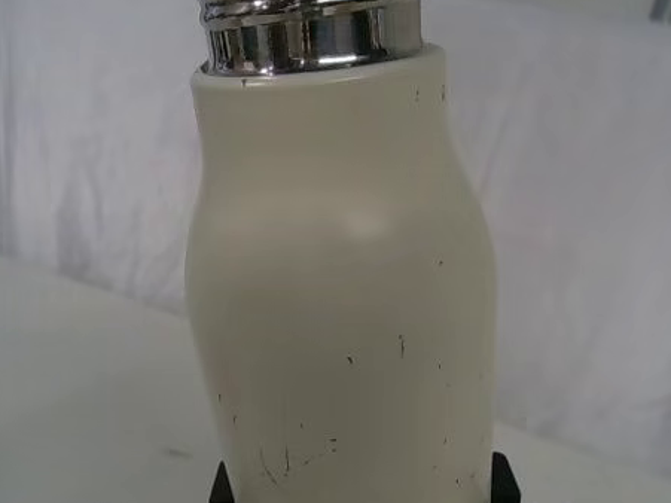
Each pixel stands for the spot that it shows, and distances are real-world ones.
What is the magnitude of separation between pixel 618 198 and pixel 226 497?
399 millimetres

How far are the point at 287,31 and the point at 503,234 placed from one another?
0.413 metres

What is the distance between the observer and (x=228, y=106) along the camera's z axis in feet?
0.347

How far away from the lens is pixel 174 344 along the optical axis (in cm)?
51.1

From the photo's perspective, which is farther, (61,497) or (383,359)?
(61,497)

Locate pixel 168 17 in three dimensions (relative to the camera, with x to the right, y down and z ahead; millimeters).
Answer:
(-155, -217, 556)

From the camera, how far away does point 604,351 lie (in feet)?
1.568

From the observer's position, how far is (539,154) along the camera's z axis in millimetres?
461

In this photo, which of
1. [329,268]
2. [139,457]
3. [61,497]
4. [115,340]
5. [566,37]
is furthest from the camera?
[115,340]

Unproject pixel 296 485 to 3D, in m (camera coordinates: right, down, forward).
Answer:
(-0.009, 0.052, 0.128)

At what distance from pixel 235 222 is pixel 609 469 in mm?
424

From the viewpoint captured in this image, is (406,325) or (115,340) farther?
(115,340)

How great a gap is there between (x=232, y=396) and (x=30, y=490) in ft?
0.909

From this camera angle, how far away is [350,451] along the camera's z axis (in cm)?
12.1

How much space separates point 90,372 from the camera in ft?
1.476

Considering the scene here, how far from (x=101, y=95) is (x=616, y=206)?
19.45 inches

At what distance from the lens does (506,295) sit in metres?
0.496

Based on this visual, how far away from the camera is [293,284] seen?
10.7 centimetres

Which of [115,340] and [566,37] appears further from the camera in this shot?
[115,340]

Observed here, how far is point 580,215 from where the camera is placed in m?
0.461

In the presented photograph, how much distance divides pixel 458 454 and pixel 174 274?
1.752 ft

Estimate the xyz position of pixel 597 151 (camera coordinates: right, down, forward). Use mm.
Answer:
(199, -76, 447)

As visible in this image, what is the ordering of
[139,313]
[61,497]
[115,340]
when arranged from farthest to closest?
[139,313]
[115,340]
[61,497]
